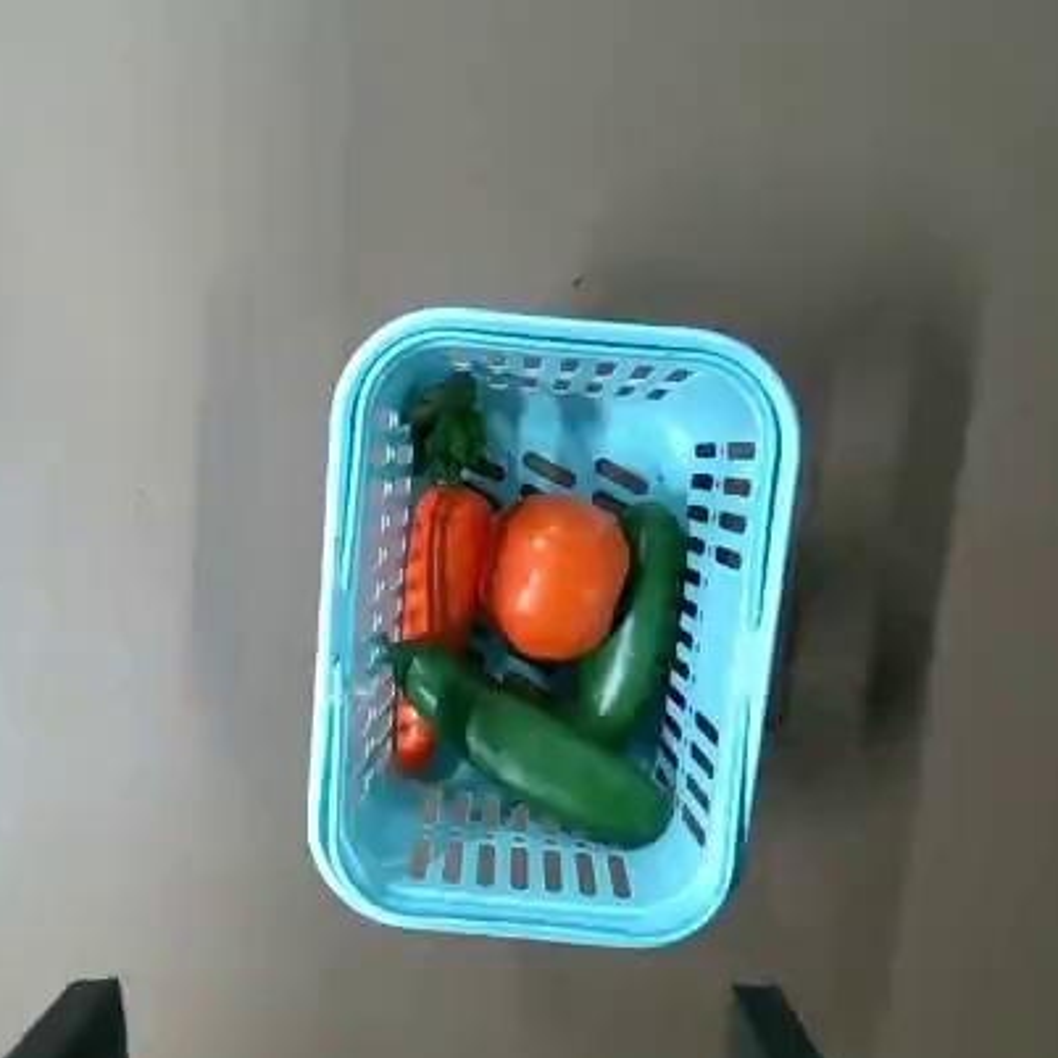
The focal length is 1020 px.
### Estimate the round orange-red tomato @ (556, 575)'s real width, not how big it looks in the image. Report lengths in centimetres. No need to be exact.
7 cm

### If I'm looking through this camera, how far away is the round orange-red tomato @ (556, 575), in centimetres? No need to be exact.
52 cm

